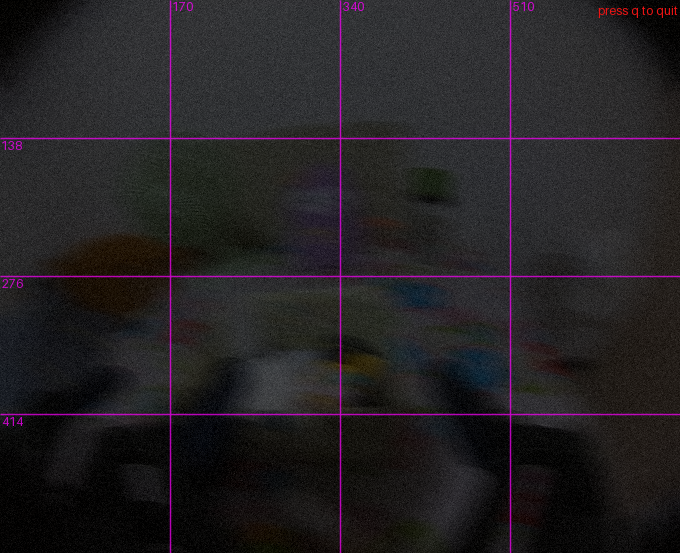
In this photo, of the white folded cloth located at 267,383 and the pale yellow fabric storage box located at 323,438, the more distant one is the white folded cloth.
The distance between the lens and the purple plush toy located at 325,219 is 483 millimetres.
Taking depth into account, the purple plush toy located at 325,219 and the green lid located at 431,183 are 209 millimetres apart.
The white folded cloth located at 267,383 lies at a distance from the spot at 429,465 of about 177 millimetres.
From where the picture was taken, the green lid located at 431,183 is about 419 millimetres away.
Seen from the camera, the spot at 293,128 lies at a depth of 484 millimetres.
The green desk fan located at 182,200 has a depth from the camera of 354 millimetres.
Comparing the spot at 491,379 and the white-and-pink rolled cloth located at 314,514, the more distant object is the spot at 491,379.
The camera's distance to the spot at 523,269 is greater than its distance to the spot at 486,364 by 352 millimetres.
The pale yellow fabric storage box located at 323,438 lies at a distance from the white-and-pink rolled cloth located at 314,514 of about 76 millimetres.
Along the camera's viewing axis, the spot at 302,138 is 496 millimetres out.
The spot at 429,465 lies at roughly 198 millimetres from the camera.
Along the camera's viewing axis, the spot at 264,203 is 583 millimetres out.
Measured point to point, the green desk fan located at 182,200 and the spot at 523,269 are 858 millimetres apart.
